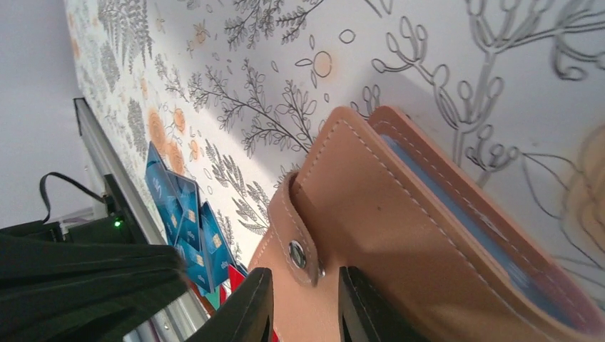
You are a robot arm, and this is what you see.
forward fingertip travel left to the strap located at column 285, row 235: 14mm
